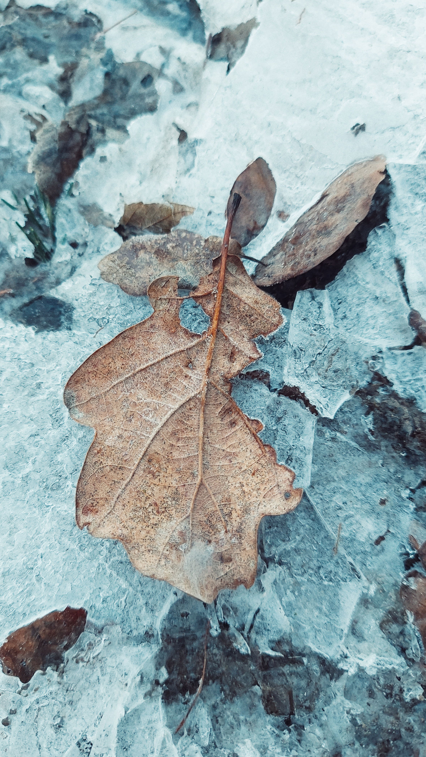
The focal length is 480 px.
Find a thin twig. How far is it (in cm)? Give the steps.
Location: (200, 680)
Edge pixels: (178, 732), (210, 621)
Apparent span = √((210 − 178)² + (732 − 621)²) = 116 px
Actual span ≈ 3.3 cm
Distance = focal length × actual span / apparent span = 480 × 3.3 / 116 = 13.7 cm
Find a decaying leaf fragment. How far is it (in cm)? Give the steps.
Location: (182, 437)
Edge pixels: (176, 586), (231, 213)
Apparent span = √((231 − 176)² + (586 − 213)²) = 377 px
Actual span ≈ 10.8 cm
Distance = focal length × actual span / apparent span = 480 × 10.8 / 377 = 13.8 cm
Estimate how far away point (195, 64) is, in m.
0.175
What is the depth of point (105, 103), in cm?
17.6
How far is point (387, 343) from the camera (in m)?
0.140
